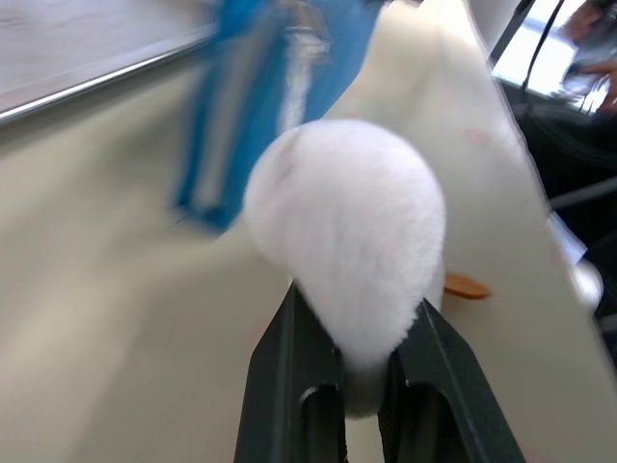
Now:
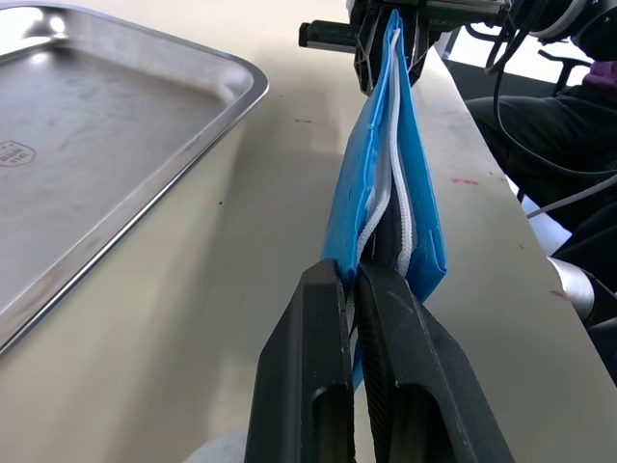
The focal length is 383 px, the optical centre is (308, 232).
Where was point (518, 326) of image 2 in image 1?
[517, 252]
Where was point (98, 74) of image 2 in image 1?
out of view
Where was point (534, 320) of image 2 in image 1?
[537, 251]
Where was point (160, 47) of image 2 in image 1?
out of view
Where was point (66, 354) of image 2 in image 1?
[35, 176]
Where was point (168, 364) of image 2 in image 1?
[135, 204]
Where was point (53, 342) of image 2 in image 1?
[25, 164]
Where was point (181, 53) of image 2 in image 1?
out of view
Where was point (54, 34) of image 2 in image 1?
out of view
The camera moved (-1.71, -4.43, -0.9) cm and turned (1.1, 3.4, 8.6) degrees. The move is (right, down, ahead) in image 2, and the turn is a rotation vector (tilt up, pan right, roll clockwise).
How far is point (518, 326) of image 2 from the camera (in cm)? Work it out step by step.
In image 1: (517, 252)
Lens distortion: small
Without the rotation = (517, 252) rotated by (-1.1, -3.4, -8.6) degrees = (490, 230)
Disparity in y = 230 − 326 = -96 px
Pixels from centre = 230 − 232 = -2 px
Depth = (focal length × move down − pixels from centre × move ahead) / disparity = (383 × (-4.43) − (-2) × (-0.9)) / (-96) = (-1696.69 − 1.8) / (-96) = -1698.49 / (-96) = 17.7 cm
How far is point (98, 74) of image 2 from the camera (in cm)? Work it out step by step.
In image 1: out of view, so can't triangulate
Depth by eye ≈ 28.0 cm
